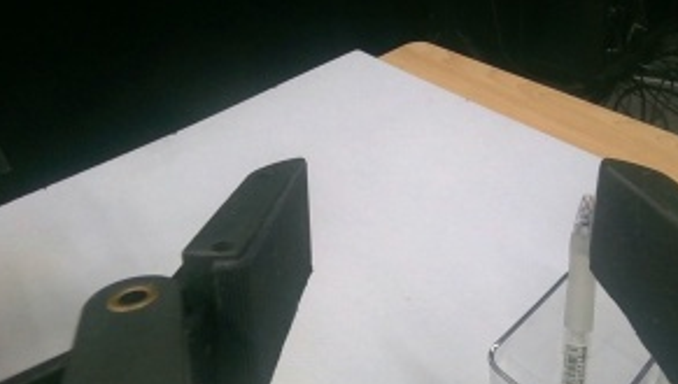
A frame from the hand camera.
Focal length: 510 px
[request] How much farther off is point [22, 80] than the white pen at [578, 313]?
[reply] 71.7 cm.
[request] Compute the depth of point [92, 12] in camera coordinates.
[reply] 93.3 cm.
[request] How far apart are the white pen at [578, 313] and point [92, 12] in real space, point to point?
[reply] 97.9 cm.
